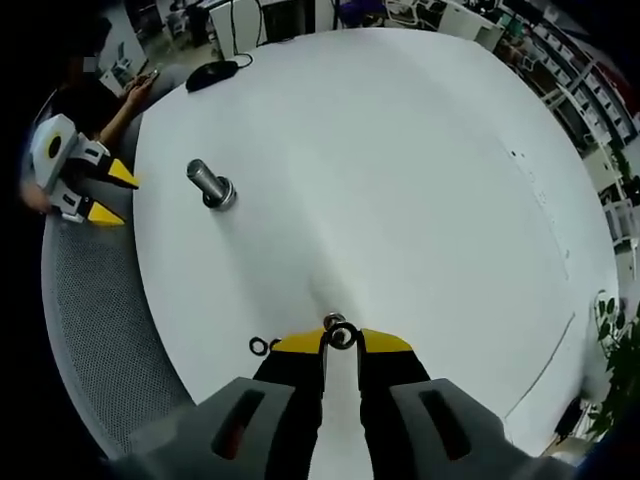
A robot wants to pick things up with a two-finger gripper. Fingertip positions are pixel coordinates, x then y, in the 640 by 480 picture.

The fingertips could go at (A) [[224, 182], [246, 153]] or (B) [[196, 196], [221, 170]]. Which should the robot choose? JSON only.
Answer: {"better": "B", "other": "finger_hits_object"}

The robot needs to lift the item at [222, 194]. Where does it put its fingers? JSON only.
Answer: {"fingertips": [[194, 199], [223, 167]]}

